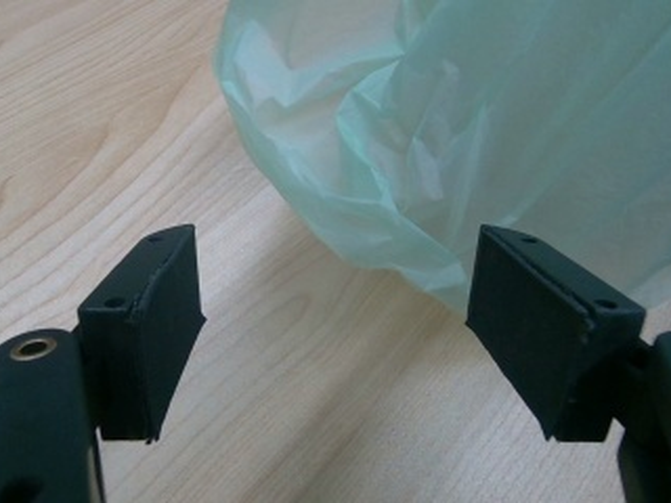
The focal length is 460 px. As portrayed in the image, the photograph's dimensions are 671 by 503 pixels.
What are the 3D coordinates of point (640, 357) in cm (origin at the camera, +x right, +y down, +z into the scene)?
(4.8, 1.7, 7.6)

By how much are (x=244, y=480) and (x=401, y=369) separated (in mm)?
61

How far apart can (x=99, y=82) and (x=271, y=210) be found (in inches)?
4.77

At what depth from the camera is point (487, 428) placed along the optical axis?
0.486ft

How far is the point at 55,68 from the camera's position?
0.226 m

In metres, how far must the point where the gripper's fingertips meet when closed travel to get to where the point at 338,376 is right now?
0.052

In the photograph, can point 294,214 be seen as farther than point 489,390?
Yes

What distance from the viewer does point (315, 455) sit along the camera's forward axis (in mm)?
139

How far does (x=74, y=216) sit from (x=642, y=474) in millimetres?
191

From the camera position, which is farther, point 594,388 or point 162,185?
point 162,185

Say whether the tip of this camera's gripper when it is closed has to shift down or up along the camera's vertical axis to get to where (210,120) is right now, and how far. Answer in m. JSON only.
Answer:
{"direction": "up", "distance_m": 0.070}

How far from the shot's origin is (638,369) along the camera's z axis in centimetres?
7.4

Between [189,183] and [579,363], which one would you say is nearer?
[579,363]

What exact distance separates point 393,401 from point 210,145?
0.135 meters

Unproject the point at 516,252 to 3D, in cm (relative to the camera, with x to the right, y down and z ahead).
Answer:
(3.6, 0.0, 9.4)

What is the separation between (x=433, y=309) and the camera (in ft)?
0.556

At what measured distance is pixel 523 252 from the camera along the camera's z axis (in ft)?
0.303

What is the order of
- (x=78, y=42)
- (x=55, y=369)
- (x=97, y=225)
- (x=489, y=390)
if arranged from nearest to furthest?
(x=55, y=369), (x=489, y=390), (x=97, y=225), (x=78, y=42)

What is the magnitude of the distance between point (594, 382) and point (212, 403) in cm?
10.9

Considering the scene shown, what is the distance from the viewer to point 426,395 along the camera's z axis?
0.152m

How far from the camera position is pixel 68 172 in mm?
189

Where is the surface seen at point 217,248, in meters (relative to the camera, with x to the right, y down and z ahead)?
(-0.047, -0.001, 0.175)

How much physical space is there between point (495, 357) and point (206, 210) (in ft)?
0.421

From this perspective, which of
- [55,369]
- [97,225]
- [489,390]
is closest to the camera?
[55,369]

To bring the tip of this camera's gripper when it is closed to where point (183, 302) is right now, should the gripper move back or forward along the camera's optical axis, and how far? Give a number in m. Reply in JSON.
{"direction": "back", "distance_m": 0.022}

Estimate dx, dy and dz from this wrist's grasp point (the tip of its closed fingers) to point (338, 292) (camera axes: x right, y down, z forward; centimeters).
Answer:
(0.0, 0.8, 5.6)

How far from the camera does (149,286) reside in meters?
0.076
